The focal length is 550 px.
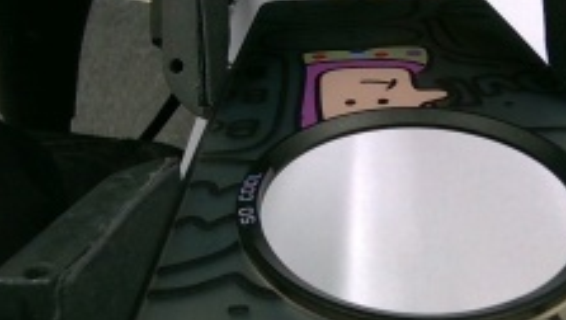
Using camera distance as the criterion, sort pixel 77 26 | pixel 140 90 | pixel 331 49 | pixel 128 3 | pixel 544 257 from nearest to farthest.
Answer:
pixel 544 257
pixel 331 49
pixel 77 26
pixel 140 90
pixel 128 3

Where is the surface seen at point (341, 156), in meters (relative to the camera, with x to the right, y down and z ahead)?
(0.011, -0.001, 0.104)

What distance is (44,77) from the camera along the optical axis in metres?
0.510

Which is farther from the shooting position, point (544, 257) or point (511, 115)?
point (511, 115)

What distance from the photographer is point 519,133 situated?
0.103 m

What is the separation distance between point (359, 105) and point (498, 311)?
56 mm

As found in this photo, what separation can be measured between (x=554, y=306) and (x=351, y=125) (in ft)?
0.172

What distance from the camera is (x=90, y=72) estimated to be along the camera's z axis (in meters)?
1.218

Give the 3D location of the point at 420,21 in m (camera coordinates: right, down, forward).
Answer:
(0.038, -0.039, 0.149)

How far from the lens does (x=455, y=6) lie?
0.158 m

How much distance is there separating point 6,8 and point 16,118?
4.88 inches

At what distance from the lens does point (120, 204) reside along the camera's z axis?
6.8cm

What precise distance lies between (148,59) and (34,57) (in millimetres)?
788

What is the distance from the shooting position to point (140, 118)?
3.765 ft

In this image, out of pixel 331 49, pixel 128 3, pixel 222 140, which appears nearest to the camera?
pixel 222 140

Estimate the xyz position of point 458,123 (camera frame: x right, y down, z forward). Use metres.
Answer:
(0.035, -0.007, 0.107)

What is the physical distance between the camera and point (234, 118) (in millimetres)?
117

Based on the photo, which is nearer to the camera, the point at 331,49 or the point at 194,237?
the point at 194,237

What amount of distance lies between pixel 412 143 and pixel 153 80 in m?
1.170

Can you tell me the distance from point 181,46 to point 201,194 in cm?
4.7

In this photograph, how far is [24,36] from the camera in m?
0.474

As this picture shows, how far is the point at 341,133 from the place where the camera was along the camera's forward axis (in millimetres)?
108

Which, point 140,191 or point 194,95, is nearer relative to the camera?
point 140,191
